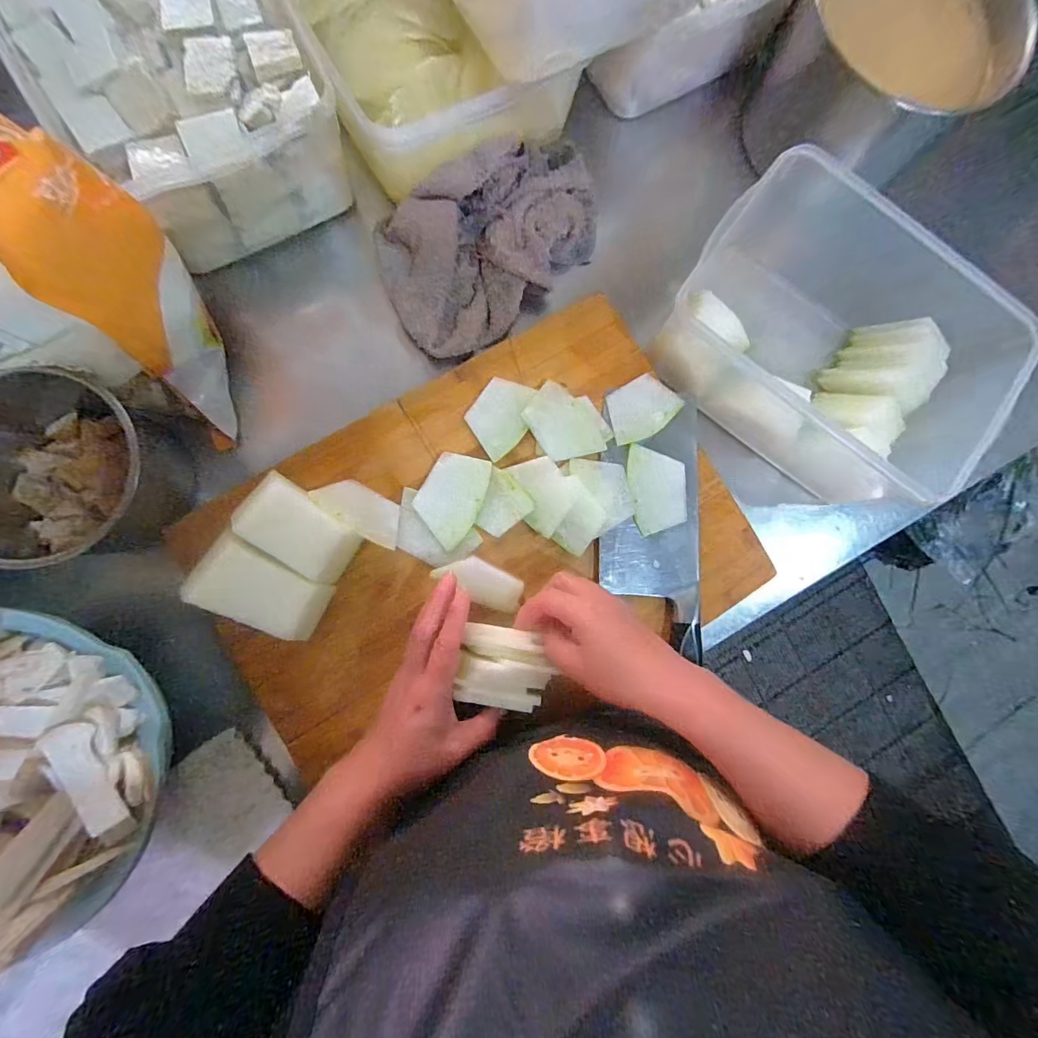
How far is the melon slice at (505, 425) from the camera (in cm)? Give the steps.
Opposite edges: (535, 390), (486, 455)
Real span ≈ 7.2 cm
Span in pixels = √((535 − 486)² + (455 − 390)²) = 81 px
Focal length ≈ 460 px
Distance from the camera = focal length × real span / span in pixels = 460 × 7.2 / 81 = 40.9 cm
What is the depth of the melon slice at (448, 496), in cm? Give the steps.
Opposite edges: (479, 458), (445, 551)
Real span ≈ 8.5 cm
Span in pixels = √((479 − 445)² + (551 − 458)²) = 99 px
Distance from the camera = focal length × real span / span in pixels = 460 × 8.5 / 99 = 39.5 cm
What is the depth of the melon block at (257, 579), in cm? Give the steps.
Opposite edges: (199, 561), (317, 625)
Real span ≈ 10.2 cm
Span in pixels = √((317 − 199)² + (625 − 561)²) = 134 px
Distance from the camera = focal length × real span / span in pixels = 460 × 10.2 / 134 = 35.0 cm
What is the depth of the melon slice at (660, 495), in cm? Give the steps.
Opposite edges: (638, 444), (647, 537)
Real span ≈ 8.3 cm
Span in pixels = √((647 − 638)² + (537 − 444)²) = 93 px
Distance from the camera = focal length × real span / span in pixels = 460 × 8.3 / 93 = 41.1 cm
